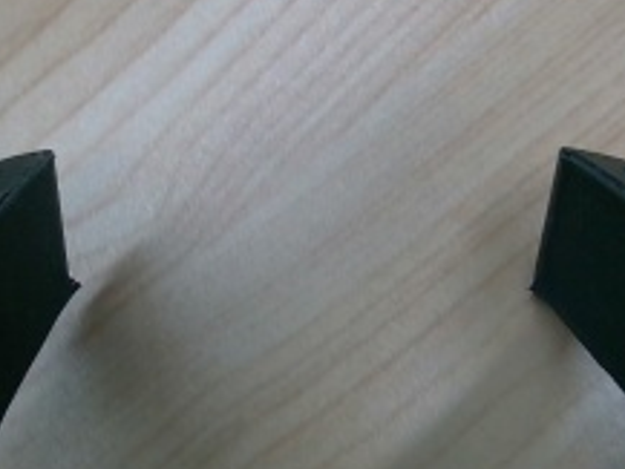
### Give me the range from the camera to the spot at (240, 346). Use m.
The estimated depth of the spot at (240, 346) from the camera is 0.103 m.

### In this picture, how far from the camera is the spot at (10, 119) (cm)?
Along the camera's viewing axis, the spot at (10, 119) is 11.6 cm out.

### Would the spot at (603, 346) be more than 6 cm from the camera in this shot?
yes

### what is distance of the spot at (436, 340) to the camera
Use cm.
From where the picture was taken, the spot at (436, 340) is about 10.3 cm away.

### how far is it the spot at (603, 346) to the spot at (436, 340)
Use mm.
Measured in 3D, the distance from the spot at (603, 346) to the spot at (436, 340) is 25 mm.

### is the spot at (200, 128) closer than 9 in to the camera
yes

